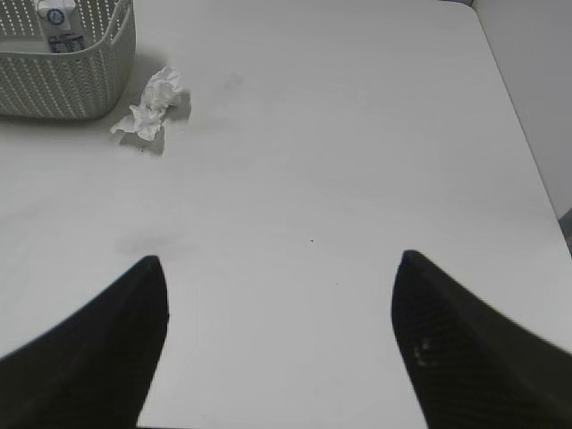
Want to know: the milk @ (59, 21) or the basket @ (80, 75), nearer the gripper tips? The basket
